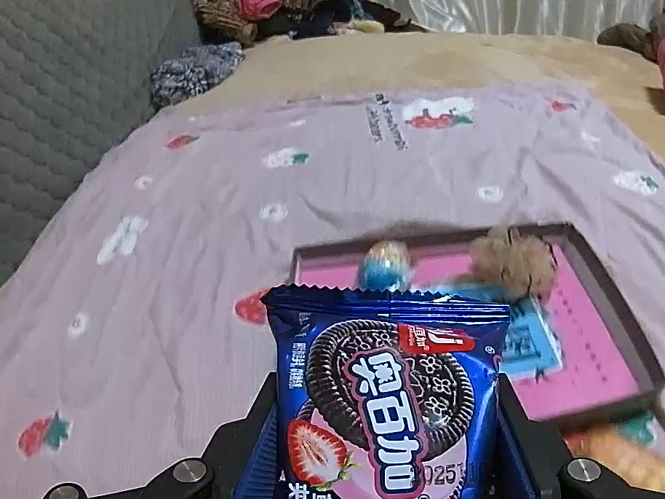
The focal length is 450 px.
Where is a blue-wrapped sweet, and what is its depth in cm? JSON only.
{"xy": [388, 267], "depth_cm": 40.6}
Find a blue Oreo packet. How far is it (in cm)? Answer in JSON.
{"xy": [385, 395], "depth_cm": 10.1}
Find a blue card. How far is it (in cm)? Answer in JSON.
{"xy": [534, 347], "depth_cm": 38.2}
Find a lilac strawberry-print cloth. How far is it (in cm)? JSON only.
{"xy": [108, 336], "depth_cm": 39.3}
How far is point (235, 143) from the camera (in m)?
0.713
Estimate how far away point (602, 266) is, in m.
0.417
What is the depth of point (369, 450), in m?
0.092
